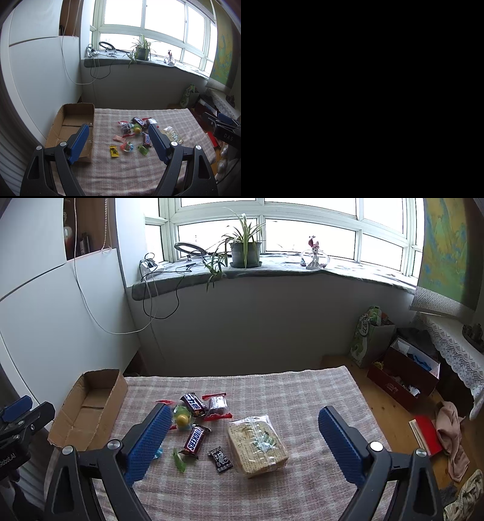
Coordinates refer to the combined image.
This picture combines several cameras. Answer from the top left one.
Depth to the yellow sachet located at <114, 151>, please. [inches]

11.6 in.

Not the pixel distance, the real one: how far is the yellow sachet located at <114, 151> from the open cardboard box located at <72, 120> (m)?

0.241 m.

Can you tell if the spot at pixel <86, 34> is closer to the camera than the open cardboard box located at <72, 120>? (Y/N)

N.

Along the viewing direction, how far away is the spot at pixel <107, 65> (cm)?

72.2 cm.

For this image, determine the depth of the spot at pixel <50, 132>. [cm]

26.0 cm.

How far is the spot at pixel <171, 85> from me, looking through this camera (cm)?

84.7 cm.

